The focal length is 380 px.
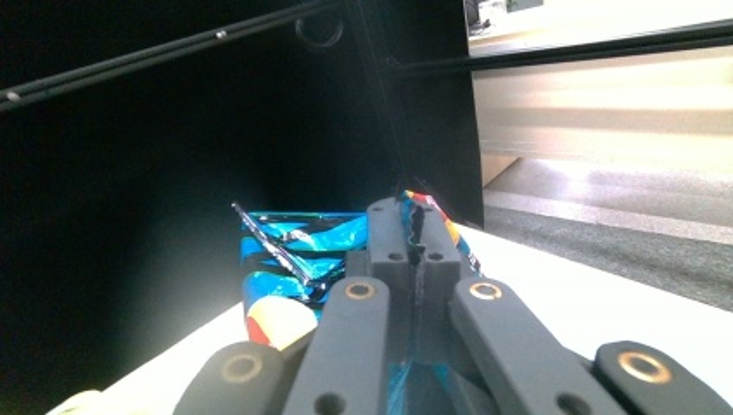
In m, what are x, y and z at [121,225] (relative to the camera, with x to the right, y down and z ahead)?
(-0.707, 0.055, 1.082)

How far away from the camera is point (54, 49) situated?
0.95 metres

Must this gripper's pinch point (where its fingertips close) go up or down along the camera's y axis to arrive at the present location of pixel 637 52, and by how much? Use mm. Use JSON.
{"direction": "up", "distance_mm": 334}

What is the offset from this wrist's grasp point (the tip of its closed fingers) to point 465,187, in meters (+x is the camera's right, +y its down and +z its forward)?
(0.363, -0.078, 1.285)

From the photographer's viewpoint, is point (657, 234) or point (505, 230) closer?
point (657, 234)

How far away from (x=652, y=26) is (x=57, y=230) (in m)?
1.53

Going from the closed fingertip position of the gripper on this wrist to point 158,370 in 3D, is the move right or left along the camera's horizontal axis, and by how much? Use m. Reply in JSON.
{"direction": "left", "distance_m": 0.242}

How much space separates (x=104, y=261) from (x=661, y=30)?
1.49 m

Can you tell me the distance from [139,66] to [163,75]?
6.4cm

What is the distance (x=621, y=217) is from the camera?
4.661 ft

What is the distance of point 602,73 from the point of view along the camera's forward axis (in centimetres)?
118.5

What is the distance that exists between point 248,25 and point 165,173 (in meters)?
0.54

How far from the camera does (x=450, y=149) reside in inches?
53.05

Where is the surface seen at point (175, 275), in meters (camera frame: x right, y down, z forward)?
(-0.606, 0.220, 1.190)

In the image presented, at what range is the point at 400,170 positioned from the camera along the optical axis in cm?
153.9

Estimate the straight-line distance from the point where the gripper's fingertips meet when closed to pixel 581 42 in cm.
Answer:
99.9

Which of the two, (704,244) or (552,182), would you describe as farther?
(552,182)

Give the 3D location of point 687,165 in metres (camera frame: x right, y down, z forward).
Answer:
(0.993, -0.129, 1.152)

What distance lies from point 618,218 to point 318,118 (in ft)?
3.92

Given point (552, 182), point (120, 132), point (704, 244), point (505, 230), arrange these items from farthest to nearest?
point (552, 182)
point (505, 230)
point (704, 244)
point (120, 132)

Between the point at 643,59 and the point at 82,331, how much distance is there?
1.80 meters

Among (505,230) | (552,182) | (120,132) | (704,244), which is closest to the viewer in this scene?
(120,132)

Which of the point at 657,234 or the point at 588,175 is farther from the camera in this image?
the point at 588,175

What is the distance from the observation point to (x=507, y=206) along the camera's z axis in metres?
1.71

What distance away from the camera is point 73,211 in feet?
3.31

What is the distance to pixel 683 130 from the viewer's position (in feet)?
3.65

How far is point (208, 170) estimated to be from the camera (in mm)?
1203
